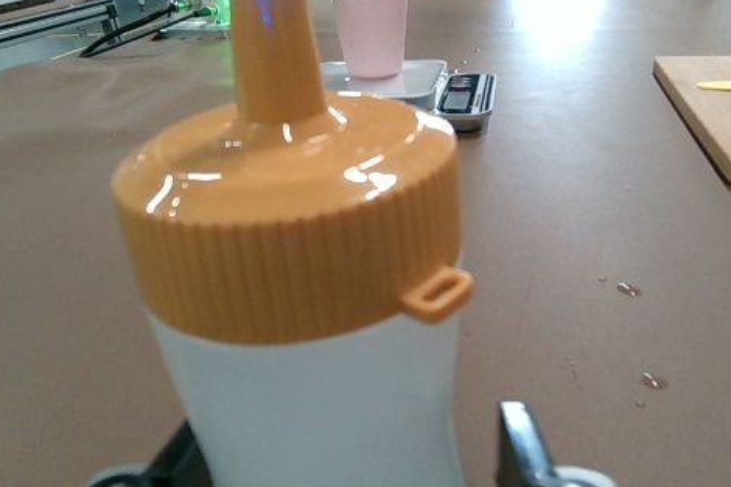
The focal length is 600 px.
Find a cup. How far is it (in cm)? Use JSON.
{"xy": [370, 10], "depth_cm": 55.3}
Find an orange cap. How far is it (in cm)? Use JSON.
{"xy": [291, 215], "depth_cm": 6.8}
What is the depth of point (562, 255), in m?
0.35
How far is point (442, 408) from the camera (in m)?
0.10
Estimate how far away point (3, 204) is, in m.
0.46
